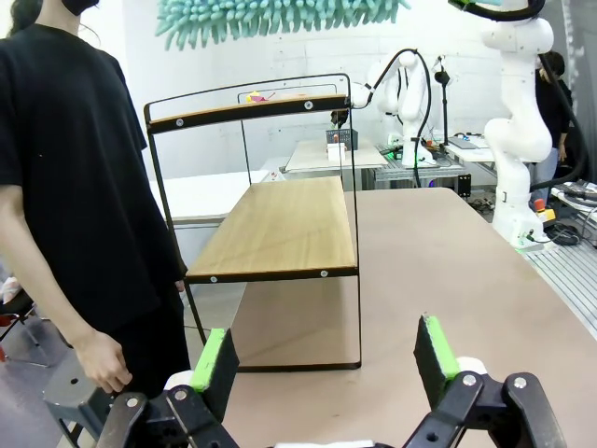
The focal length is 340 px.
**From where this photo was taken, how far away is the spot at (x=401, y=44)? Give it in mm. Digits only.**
3116

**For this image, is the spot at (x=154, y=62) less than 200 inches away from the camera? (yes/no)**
yes

